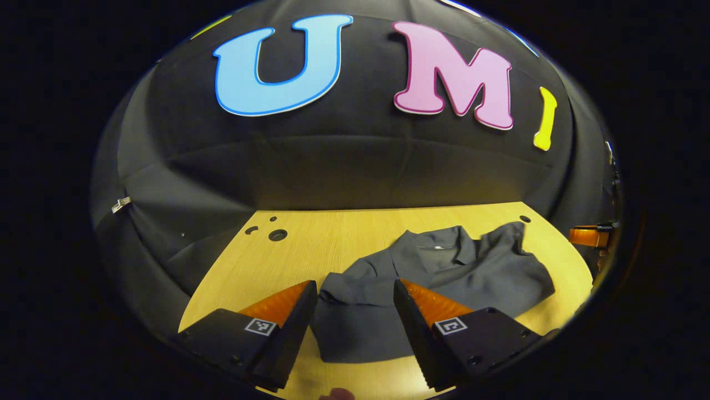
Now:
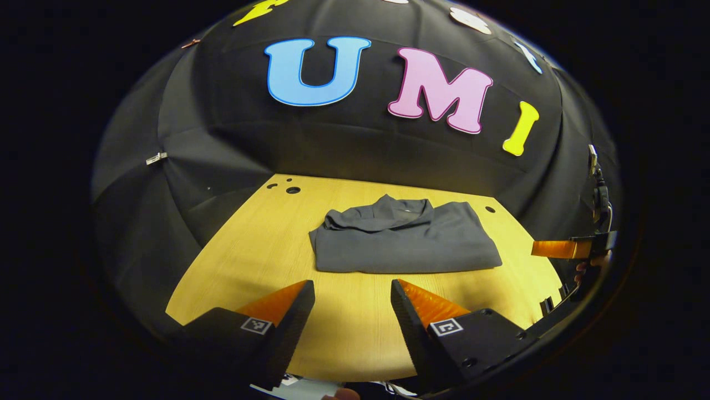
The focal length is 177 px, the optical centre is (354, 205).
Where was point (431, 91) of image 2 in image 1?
[449, 74]
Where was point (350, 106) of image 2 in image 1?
[338, 106]
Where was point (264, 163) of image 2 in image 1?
[239, 199]
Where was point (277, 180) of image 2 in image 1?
[258, 221]
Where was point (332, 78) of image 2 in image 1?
[304, 68]
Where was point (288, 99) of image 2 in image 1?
[245, 108]
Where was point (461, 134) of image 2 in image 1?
[492, 131]
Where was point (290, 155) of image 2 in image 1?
[267, 186]
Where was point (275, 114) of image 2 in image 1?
[236, 133]
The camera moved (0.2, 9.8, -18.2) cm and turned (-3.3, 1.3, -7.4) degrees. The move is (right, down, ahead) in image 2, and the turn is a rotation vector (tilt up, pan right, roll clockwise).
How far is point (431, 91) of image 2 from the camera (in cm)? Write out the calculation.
Same point in image 1: (449, 74)
Lens distortion: too large to triangulate
Depth ≈ 42.0 cm
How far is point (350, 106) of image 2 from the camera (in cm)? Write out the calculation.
Same point in image 1: (338, 106)
Lens distortion: too large to triangulate
Depth ≈ 48.2 cm
